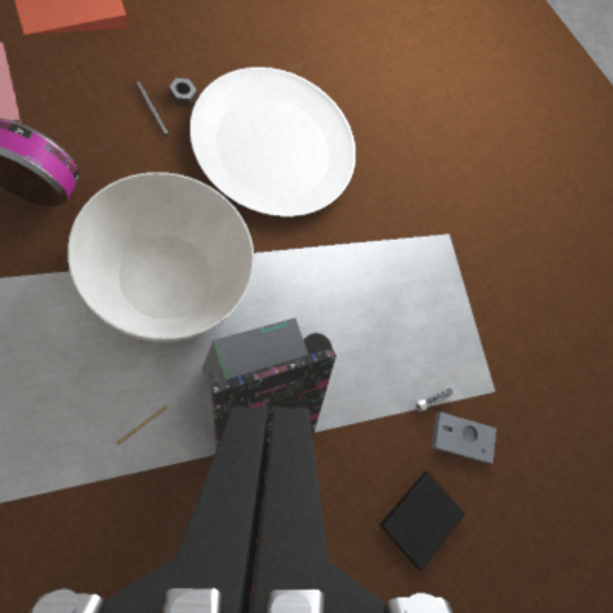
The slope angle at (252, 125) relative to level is 0 degrees.
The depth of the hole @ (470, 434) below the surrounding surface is 0.7 centimeters.
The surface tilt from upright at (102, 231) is 31 degrees.
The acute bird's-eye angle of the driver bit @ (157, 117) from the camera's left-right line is 59 degrees.
